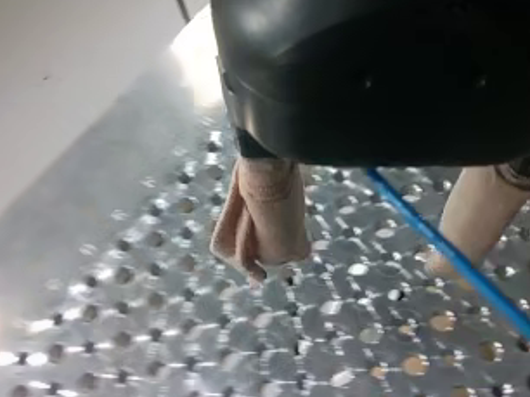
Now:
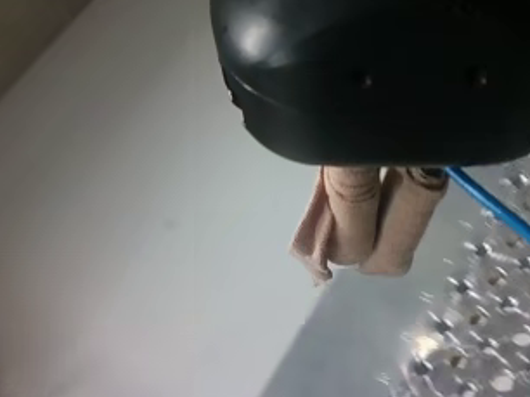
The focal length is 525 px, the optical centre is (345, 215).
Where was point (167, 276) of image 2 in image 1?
[33, 131]
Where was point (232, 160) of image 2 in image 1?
[126, 23]
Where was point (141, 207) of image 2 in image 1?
[15, 52]
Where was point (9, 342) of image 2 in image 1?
out of view
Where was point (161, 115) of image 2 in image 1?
out of view
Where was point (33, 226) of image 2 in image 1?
out of view
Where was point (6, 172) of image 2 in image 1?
out of view
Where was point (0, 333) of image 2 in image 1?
out of view
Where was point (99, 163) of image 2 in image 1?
out of view
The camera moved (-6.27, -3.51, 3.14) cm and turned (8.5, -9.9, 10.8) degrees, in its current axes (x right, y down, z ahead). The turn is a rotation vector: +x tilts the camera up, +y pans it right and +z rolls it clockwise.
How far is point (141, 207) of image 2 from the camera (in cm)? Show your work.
In image 1: (15, 52)
Lens distortion: small
With the camera's turn undone = (15, 52) rotated by (-8.5, 9.9, -10.8) degrees = (122, 193)
Shift in x = 122 - 141 = -19 px
Pixels from centre = 122 - 345 = -223 px
Depth = (focal length * move right - pixels from centre * move ahead) / shift = (525 * (-6.27) - (-223) * 3.14) / (-19) = (-3291.75 - (-700.22)) / (-19) = -2591.53 / (-19) = 136.4 cm
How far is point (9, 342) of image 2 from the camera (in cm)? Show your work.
In image 1: out of view, so can't triangulate
Estimated depth: about 127.8 cm
